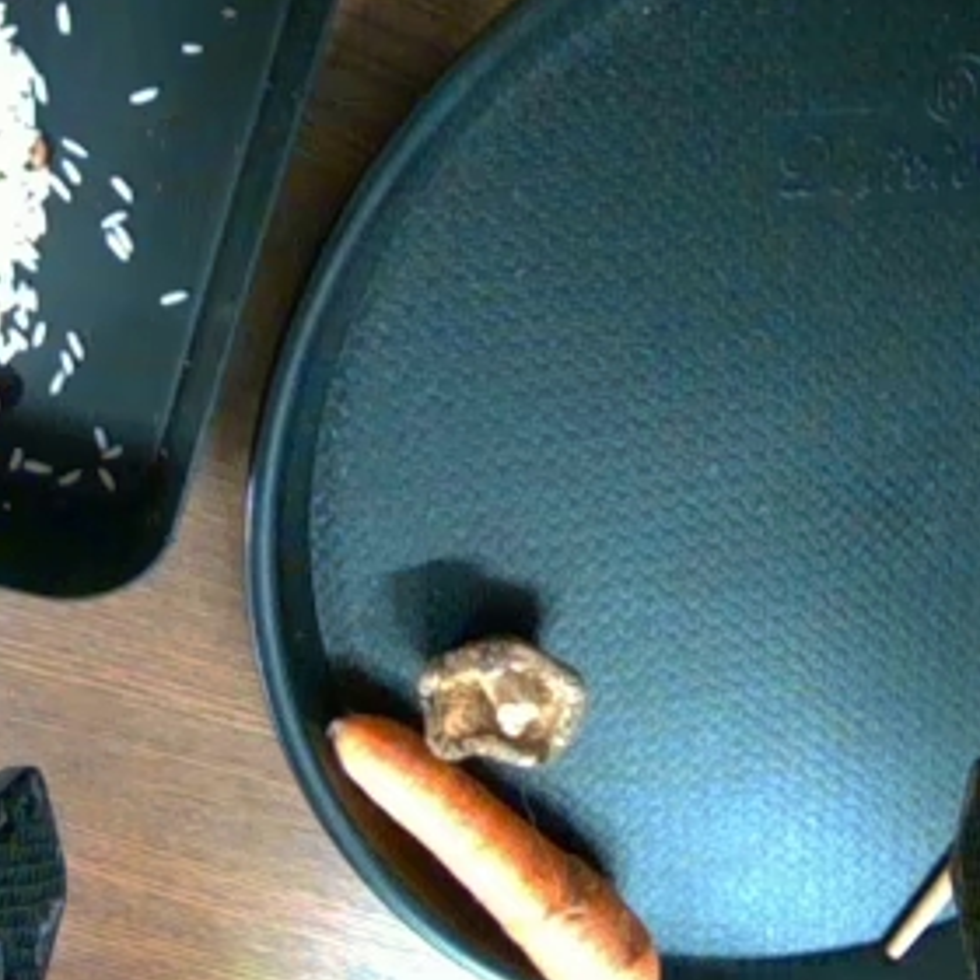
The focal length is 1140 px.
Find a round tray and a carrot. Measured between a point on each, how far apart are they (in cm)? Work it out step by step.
Round tray: at (890, 225), depth ≈ 30.4 cm
Carrot: at (551, 897), depth ≈ 32.7 cm
Offset in the image plane ≈ 21.0 cm
Depth offset = 32.7 - 30.4 = 2.3 cm
Total distance = sqrt(offset in the image plane^2 + depth offset^2) = sqrt(21.0^2 + 2.3^2) = 21.1 cm
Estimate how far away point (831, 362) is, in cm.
31.5
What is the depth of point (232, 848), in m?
0.34
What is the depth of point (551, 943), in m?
0.33
